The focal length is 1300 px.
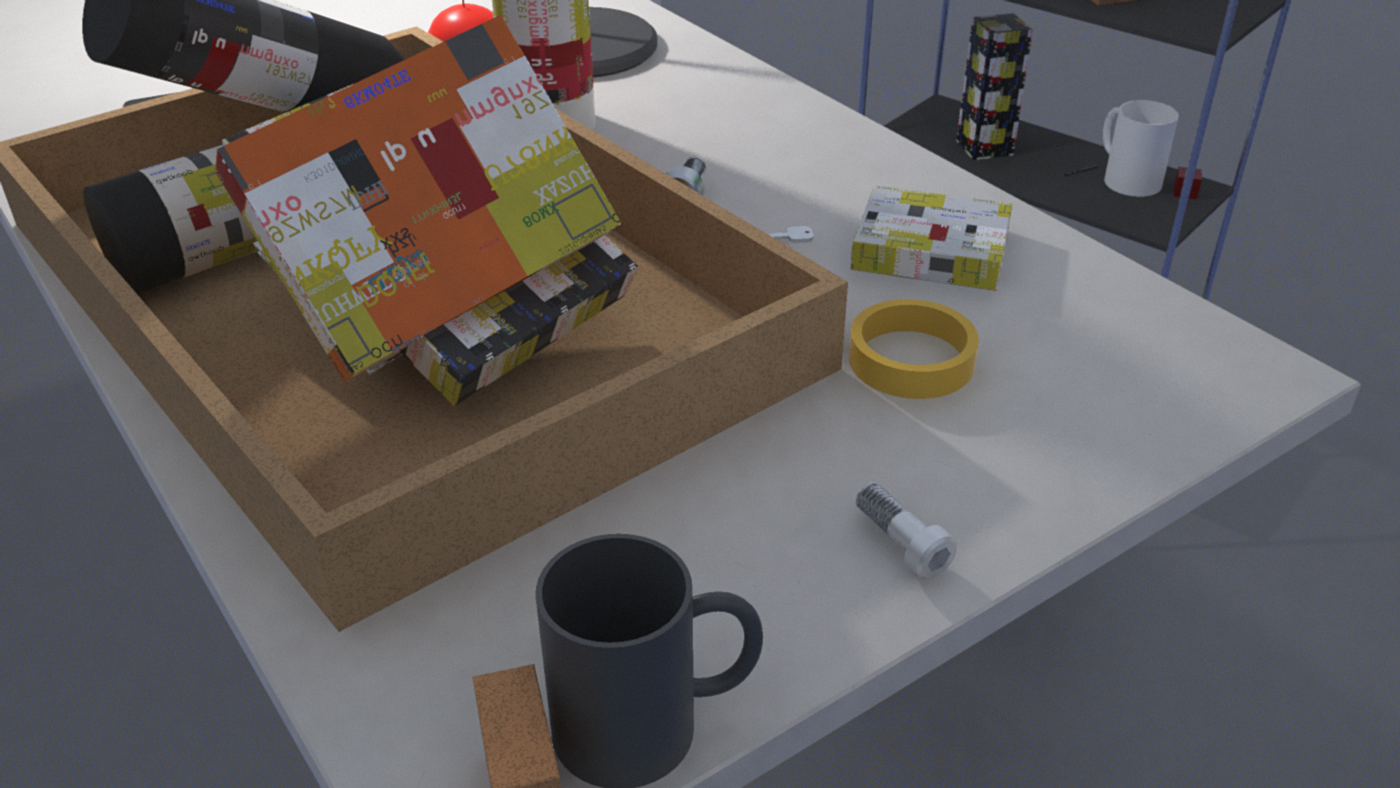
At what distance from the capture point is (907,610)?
75.9 centimetres

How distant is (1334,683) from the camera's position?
6.285 ft

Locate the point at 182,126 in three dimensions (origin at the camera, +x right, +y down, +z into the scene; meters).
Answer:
(-0.459, -0.237, 1.156)

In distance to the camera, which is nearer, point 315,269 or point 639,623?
point 639,623

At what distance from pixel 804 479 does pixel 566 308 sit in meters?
0.207

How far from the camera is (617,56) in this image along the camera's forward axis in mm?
1353

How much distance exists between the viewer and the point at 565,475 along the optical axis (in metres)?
0.808

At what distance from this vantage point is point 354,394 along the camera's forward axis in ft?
3.019

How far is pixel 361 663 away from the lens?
729 mm

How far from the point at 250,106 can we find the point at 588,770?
78.1cm

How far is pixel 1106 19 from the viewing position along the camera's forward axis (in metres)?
1.695

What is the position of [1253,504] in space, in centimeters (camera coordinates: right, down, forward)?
(94.5, 18.9, 222.5)

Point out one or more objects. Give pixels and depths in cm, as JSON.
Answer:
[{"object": "box", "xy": [932, 237], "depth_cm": 104.2}, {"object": "bolt", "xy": [908, 532], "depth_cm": 77.8}]

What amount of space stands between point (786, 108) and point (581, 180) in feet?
1.474

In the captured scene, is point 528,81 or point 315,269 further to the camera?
point 528,81

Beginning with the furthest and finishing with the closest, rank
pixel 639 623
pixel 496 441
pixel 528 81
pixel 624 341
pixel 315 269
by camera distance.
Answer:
pixel 624 341, pixel 528 81, pixel 315 269, pixel 496 441, pixel 639 623

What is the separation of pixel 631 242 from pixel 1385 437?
1839 millimetres

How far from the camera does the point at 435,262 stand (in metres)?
0.858
